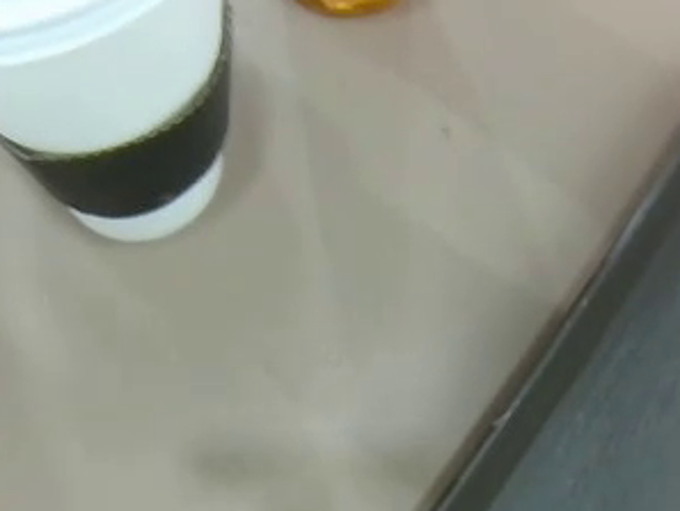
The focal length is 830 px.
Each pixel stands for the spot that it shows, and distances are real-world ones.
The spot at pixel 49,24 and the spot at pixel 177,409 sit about 166 millimeters from each other.
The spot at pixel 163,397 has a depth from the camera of 277 millimeters.
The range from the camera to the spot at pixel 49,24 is 140 millimeters.
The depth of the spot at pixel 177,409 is 277 millimeters.
